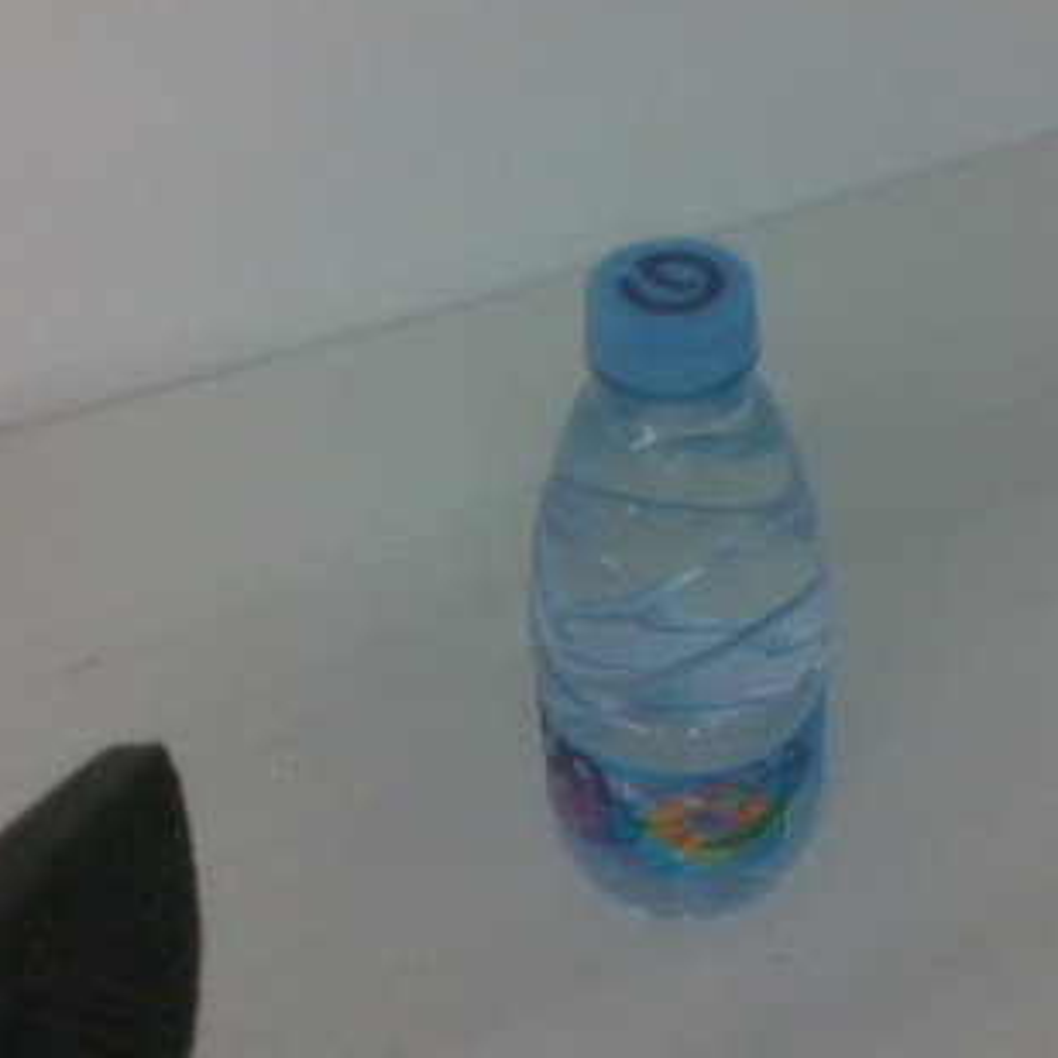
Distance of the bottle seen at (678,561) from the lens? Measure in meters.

It's about 0.302m away.

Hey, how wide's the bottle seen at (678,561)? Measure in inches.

About 2.5in, judging by the image.

